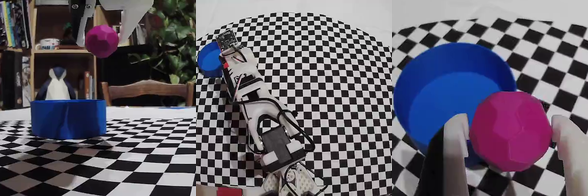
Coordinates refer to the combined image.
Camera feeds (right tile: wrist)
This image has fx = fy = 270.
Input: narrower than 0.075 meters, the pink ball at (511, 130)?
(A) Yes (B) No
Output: (A)
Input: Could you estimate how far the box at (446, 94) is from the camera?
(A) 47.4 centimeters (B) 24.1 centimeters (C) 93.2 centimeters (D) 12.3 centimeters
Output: (B)
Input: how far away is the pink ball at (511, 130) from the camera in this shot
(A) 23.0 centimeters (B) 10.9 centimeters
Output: (B)
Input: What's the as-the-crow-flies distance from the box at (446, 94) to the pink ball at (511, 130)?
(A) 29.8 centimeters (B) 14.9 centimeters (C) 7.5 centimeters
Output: (B)
